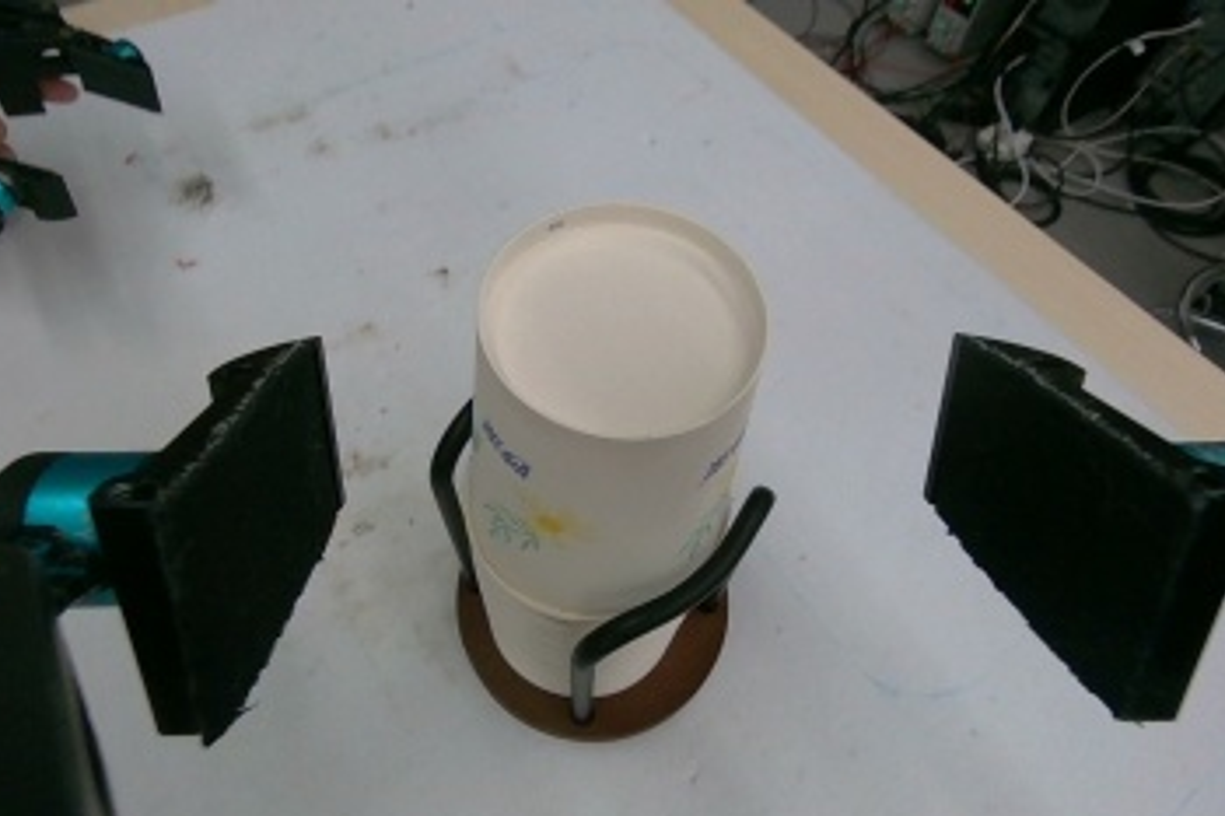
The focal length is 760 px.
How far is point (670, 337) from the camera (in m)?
0.148
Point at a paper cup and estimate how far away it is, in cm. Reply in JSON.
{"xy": [621, 306], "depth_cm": 15.1}
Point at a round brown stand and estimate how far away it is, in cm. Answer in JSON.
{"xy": [638, 709], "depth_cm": 27.8}
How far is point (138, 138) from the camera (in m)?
0.453
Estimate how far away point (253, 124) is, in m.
0.460
